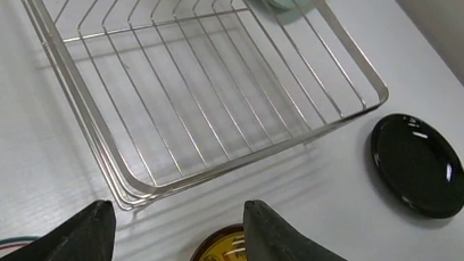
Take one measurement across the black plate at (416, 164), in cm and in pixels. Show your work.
Actual size ≈ 14.8 cm
Opposite edges: (377, 124), (461, 208)
Apparent size = √((461 − 377)² + (208 − 124)²) = 119 px
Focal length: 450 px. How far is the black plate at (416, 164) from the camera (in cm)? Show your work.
Depth = focal length × actual size / apparent size = 450 × 14.8 / 119 = 56.0 cm
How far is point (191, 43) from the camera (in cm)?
55.4
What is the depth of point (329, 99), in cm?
59.2
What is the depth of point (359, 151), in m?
0.569
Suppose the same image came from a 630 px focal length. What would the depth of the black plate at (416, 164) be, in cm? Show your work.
Depth = focal length × actual size / apparent size = 630 × 14.8 / 119 = 78.4 cm
